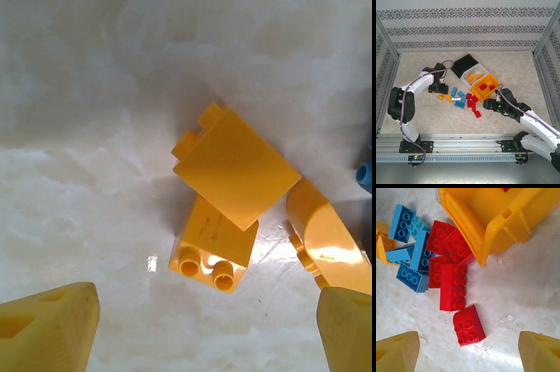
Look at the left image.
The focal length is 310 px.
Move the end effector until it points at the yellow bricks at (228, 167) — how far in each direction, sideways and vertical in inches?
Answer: Go 0.3 inches to the right and 1.1 inches up.
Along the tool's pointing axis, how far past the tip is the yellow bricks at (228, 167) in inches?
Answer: Close to 1.5 inches.
